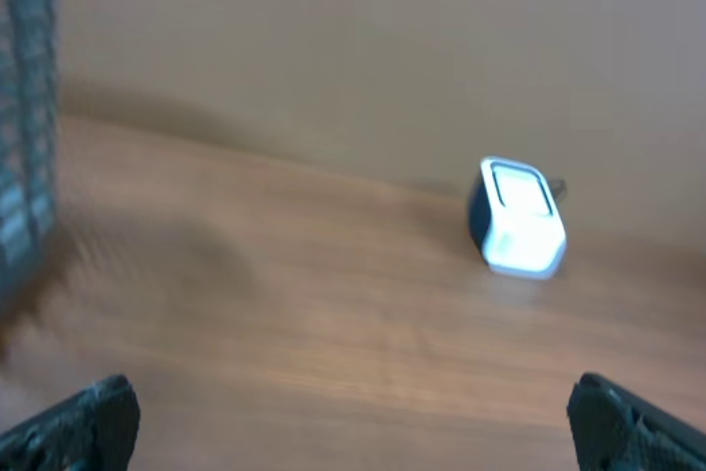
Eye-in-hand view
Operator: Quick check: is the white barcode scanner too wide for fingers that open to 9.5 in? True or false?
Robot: false
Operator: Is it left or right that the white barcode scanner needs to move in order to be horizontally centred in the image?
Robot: left
